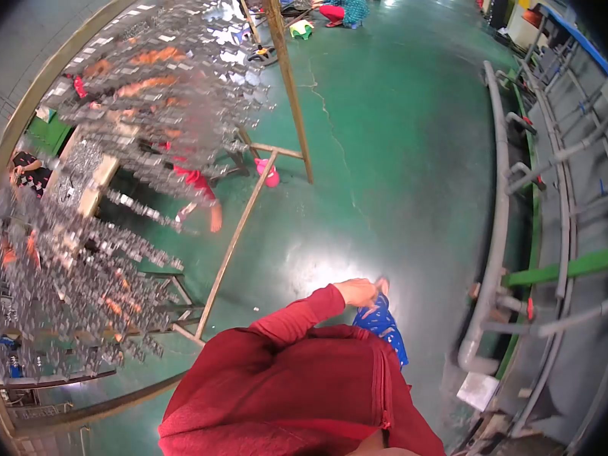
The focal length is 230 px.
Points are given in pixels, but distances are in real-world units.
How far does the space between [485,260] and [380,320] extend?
1.156 m

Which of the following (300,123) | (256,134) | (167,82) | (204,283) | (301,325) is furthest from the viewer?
(256,134)

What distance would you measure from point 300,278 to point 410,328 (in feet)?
2.528

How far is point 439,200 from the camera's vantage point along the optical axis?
142.2cm

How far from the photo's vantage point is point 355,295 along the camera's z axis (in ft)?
1.442

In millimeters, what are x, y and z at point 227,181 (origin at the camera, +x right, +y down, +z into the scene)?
(-569, -350, 1656)

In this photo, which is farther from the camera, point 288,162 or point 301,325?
point 288,162

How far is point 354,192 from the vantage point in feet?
5.029

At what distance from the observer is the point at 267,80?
1.918 meters

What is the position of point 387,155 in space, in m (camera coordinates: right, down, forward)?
(0.634, -0.543, 1.623)

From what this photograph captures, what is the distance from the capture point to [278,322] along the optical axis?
0.377 m

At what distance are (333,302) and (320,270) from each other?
0.994m

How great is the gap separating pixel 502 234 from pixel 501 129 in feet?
3.141

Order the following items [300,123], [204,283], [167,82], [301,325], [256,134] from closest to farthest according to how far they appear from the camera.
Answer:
[301,325]
[167,82]
[300,123]
[204,283]
[256,134]

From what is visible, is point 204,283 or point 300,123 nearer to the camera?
point 300,123

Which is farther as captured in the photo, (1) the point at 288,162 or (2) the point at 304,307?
(1) the point at 288,162

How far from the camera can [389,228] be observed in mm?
1450

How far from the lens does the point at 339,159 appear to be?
160.1cm

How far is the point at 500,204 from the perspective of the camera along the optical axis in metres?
1.127

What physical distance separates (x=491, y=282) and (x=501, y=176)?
2.456ft

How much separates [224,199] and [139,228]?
2.634 feet

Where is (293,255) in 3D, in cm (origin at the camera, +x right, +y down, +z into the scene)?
(-6.7, 17.1, 146.9)

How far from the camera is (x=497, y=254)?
1090 mm
